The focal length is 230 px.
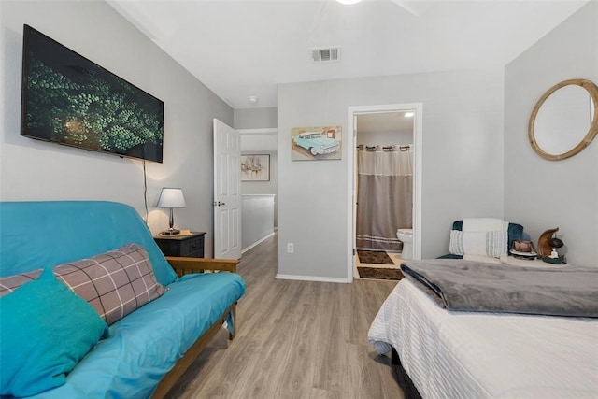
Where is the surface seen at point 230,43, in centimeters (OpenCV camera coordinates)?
(-65, -147, 218)

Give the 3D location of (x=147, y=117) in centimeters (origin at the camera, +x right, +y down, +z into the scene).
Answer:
(-131, -71, 201)

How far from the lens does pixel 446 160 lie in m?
2.65

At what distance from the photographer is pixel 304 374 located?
1.38 m

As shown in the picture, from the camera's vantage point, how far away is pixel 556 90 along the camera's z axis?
1.88 m

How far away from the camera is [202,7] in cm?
176

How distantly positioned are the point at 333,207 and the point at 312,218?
0.95 feet

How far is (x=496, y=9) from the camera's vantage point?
5.76 feet

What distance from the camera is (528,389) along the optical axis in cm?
52

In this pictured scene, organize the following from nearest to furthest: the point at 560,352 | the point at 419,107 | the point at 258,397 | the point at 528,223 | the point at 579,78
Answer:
the point at 560,352
the point at 258,397
the point at 579,78
the point at 528,223
the point at 419,107

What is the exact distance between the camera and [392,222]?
4.48 metres

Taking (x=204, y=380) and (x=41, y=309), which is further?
(x=204, y=380)

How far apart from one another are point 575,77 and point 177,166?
3557mm

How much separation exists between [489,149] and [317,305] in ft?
8.27

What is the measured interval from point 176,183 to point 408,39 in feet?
8.84

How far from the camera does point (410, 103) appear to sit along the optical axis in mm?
2703

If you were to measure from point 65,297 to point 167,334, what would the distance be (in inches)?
15.5

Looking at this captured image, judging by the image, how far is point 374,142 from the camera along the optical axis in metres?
4.76

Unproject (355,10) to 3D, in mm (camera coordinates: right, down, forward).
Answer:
(434, -1448, 1782)

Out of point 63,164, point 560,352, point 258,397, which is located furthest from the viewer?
point 63,164

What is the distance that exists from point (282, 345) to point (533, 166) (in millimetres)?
2683

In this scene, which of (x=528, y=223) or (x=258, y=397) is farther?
(x=528, y=223)

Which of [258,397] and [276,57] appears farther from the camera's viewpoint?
[276,57]
